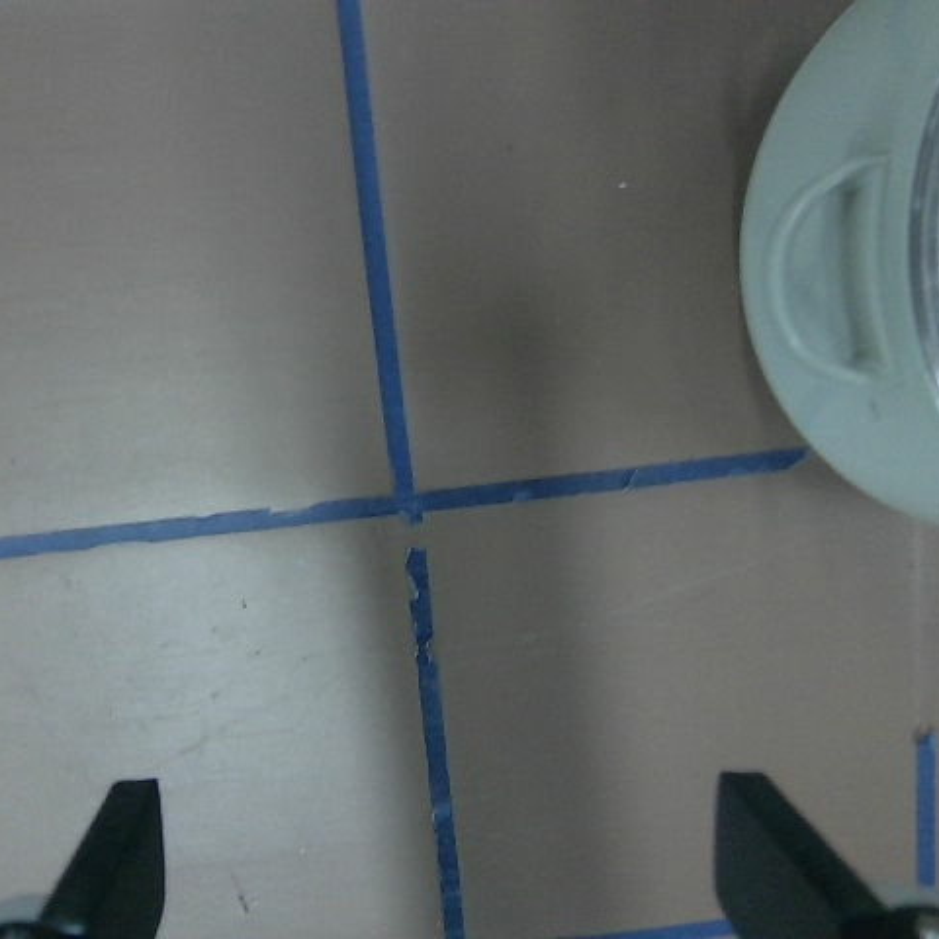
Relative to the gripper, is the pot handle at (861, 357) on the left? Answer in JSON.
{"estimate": false}
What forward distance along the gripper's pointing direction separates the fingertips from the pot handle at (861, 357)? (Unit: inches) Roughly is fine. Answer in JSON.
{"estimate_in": 7}
